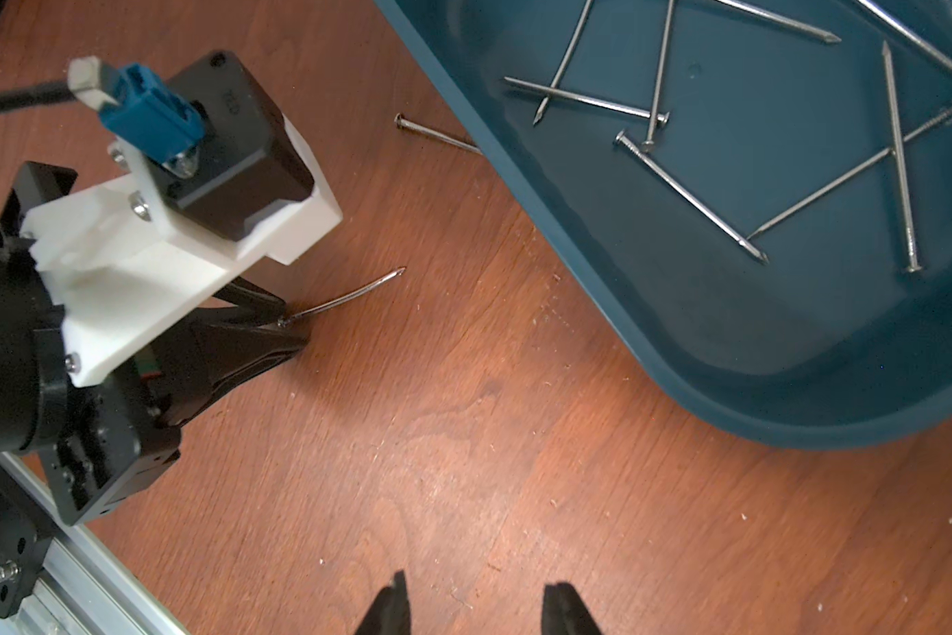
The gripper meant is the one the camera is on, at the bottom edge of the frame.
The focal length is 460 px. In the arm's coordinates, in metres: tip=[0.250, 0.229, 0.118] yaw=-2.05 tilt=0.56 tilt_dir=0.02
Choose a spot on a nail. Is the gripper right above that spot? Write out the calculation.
Nail: at (622, 140)
Where the gripper would land: (555, 483)
Error right in the picture: about 0.027 m
Error up in the picture: about 0.133 m
Picture right, in the arm's axes = (cos(yaw), sin(yaw)) = (cos(-2.05), sin(-2.05)) = (-0.461, -0.887)
Picture up, in the arm's axes = (-sin(yaw), cos(yaw)) = (0.887, -0.461)
Move = error right * picture right + error up * picture up = 0.027 * (-0.461, -0.887) + 0.133 * (0.887, -0.461) = (0.106, -0.085) m
Goal = tip + move = (0.250, 0.229) + (0.106, -0.085) = (0.356, 0.144) m
Length of the move = sqrt(0.106^2 + (-0.085)^2) = 0.136 m
Lined up (within 0.02 m)? 0.136 >= 0.02, so no
